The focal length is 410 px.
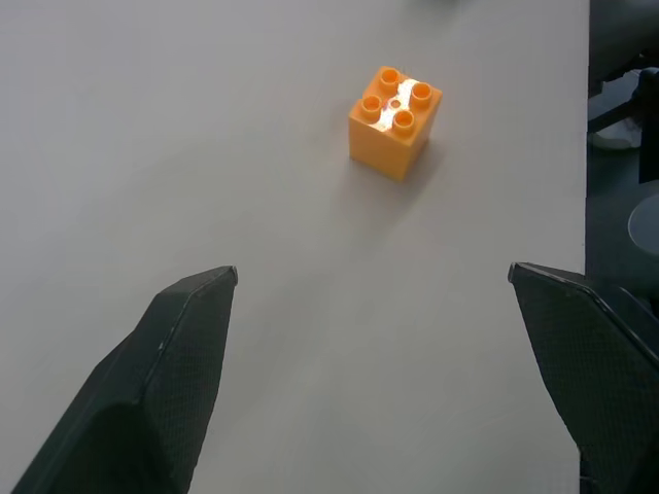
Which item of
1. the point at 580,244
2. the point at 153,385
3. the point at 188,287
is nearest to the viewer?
the point at 153,385

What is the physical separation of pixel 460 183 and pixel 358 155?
0.171ft

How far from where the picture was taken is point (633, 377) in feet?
0.20

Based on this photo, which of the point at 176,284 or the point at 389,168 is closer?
the point at 176,284

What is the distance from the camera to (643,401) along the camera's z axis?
61mm

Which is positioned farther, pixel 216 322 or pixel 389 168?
pixel 389 168

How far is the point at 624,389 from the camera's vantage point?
6.4 cm

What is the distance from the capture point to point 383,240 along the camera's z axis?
7.67 inches

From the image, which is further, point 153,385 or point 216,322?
point 216,322

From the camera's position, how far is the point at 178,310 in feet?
0.23

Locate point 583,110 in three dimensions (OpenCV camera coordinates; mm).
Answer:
(132, -72, 208)

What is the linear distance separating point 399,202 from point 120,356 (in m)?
0.16

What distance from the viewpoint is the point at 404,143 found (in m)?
0.18

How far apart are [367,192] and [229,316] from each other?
12.4 cm

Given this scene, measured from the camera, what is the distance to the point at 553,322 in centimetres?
8.3

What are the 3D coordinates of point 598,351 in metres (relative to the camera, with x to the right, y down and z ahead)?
(0.046, 0.018, 0.069)

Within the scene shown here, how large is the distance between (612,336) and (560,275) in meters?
0.02

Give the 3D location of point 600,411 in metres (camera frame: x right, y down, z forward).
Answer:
(0.047, 0.028, 0.070)

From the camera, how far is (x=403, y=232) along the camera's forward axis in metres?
0.20

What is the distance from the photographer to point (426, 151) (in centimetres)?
20.8

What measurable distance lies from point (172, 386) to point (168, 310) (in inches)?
0.52

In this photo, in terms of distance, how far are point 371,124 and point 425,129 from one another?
0.089 feet

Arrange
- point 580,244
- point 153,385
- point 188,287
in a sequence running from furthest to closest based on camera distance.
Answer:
point 580,244 > point 188,287 > point 153,385
